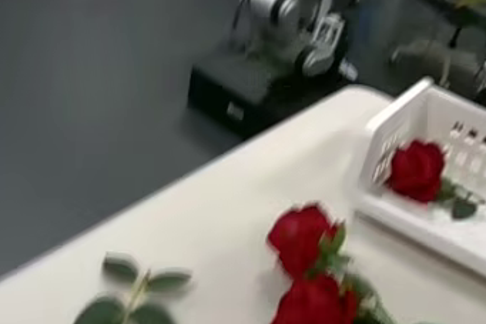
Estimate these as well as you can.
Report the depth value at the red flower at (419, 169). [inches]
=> Approximately 29.6 in.
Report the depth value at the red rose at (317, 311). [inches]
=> Approximately 19.3 in.
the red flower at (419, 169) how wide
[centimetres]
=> Close to 7.0 cm.
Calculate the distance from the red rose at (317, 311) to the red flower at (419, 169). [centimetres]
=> Around 32.8 cm.
